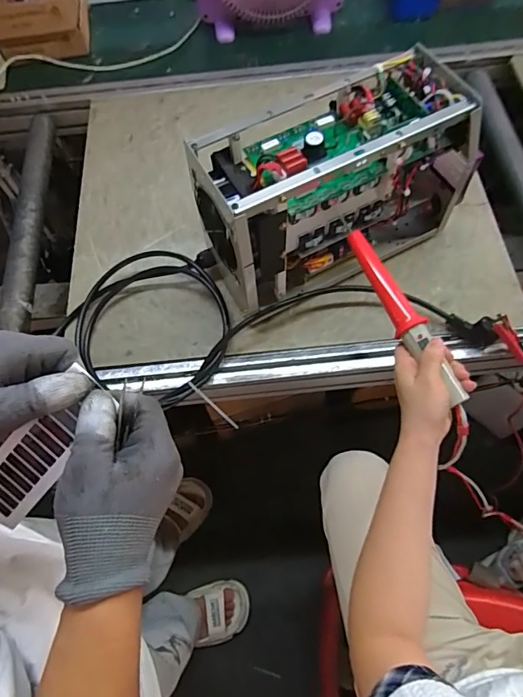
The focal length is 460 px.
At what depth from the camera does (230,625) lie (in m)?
1.132

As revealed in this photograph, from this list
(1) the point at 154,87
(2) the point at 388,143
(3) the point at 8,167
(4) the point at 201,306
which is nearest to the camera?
(2) the point at 388,143

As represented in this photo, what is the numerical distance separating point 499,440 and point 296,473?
59.6 cm

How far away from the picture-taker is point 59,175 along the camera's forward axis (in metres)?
1.306

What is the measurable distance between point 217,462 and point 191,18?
109.9 centimetres

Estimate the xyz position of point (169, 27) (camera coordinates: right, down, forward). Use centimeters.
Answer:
(-20.0, -69.5, 100.6)

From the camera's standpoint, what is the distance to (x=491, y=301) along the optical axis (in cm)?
68.7

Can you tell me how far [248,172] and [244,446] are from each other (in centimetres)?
93.9

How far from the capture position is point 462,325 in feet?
2.155

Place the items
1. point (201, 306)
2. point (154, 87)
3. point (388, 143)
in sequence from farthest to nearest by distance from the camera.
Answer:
point (154, 87), point (201, 306), point (388, 143)

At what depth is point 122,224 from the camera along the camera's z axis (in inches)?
30.93

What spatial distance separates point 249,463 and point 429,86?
103.4cm

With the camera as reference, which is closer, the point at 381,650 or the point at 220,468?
the point at 381,650

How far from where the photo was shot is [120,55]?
3.223ft

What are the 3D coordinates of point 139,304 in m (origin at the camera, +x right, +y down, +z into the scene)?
(-0.190, -0.068, 0.725)

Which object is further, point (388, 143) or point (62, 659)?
point (388, 143)

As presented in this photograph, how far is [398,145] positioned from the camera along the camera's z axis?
524mm

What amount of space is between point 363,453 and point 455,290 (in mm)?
287

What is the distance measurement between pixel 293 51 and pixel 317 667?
1359 millimetres

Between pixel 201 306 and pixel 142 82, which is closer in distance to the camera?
pixel 201 306

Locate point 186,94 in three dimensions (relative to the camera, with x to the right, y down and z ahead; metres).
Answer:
(-0.147, -0.496, 0.908)

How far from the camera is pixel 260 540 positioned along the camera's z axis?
1.221 m

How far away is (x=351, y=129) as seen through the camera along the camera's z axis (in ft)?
1.904
